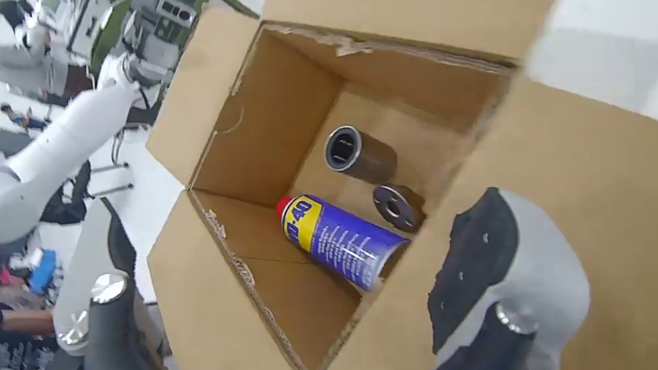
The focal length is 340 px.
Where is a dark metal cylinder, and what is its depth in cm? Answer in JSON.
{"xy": [362, 156], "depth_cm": 35.4}
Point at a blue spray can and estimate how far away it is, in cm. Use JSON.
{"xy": [340, 242], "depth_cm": 34.6}
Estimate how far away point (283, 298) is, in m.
0.301
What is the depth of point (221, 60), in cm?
43.1
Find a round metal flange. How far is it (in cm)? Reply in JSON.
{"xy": [396, 205], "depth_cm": 34.8}
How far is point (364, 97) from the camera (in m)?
0.455
